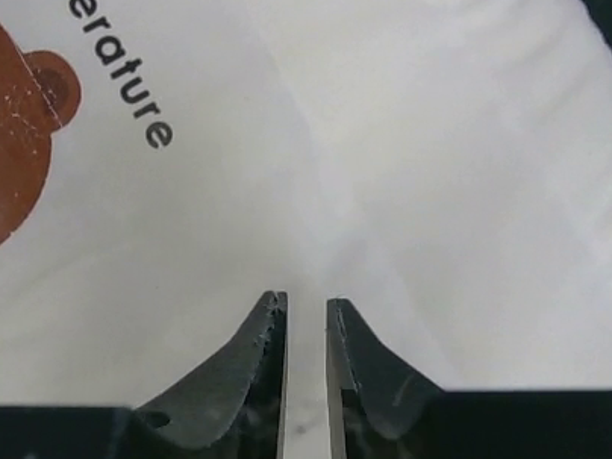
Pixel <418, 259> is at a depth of 185 mm.
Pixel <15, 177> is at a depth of 164 mm.
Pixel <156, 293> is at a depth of 170 mm.
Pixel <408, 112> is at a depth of 191 mm.
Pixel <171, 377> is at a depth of 166 mm.
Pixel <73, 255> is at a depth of 167 mm.
